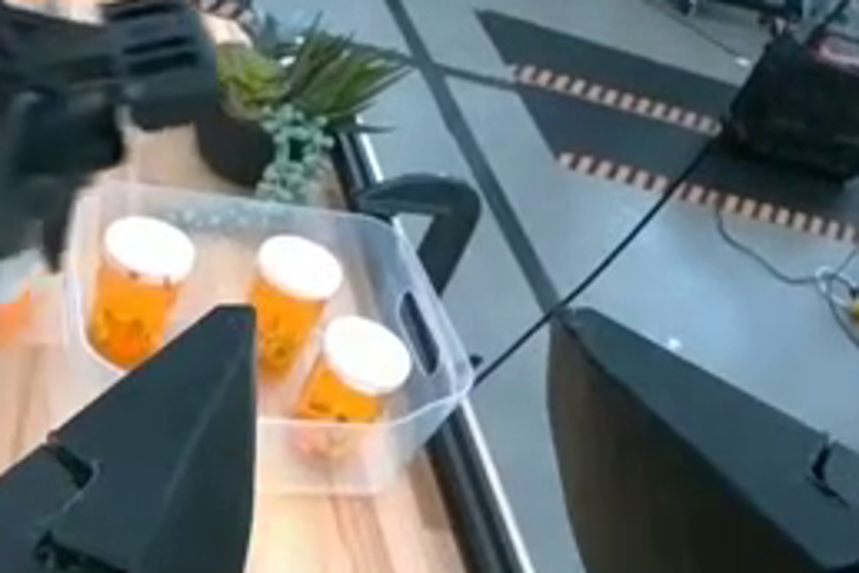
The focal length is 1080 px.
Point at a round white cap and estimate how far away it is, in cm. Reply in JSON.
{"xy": [297, 261], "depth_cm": 58.0}
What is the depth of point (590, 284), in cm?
258.9
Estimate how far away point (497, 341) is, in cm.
224.7
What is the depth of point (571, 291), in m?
2.51
